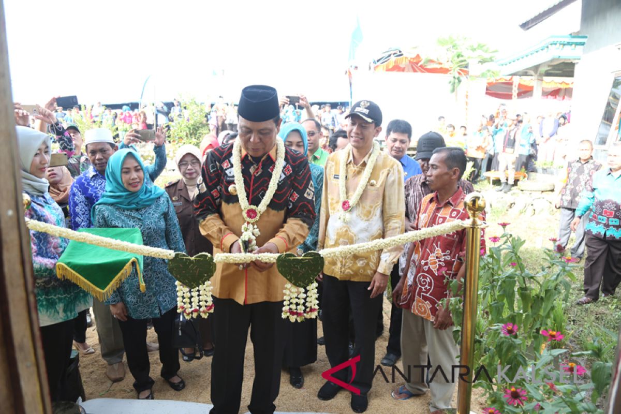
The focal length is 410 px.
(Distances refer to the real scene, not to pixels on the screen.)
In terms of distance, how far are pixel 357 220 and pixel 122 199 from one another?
1762mm

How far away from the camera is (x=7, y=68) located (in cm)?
79

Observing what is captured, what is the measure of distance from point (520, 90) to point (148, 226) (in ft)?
97.2

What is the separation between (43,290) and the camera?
2586 millimetres

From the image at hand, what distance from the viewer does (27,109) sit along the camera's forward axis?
4129mm

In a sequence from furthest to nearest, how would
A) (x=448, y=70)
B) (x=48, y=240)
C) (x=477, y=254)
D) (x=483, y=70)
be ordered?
(x=448, y=70) > (x=483, y=70) > (x=48, y=240) > (x=477, y=254)

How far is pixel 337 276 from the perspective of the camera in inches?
120

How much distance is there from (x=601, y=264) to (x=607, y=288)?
408 millimetres

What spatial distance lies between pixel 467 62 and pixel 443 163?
23.4 m

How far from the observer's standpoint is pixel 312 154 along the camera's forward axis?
15.5ft

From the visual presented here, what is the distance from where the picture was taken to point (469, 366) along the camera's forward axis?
7.50ft

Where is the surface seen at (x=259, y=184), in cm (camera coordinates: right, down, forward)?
(-30, -13, 241)

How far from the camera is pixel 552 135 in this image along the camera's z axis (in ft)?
46.7

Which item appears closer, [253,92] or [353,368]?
[253,92]

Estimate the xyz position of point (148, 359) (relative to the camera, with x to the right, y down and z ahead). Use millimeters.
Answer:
(-1272, 1195, 3240)

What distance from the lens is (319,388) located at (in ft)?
11.4

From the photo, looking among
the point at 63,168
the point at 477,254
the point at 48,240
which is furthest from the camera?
the point at 63,168

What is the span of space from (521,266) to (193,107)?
47.2ft

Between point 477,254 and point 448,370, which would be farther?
point 448,370

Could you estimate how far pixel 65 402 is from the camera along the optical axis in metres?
2.56

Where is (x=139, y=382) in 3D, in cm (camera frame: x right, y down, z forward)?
(-135, 138, 325)

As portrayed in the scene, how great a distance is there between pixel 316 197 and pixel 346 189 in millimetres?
614

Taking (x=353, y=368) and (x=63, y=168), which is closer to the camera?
(x=353, y=368)
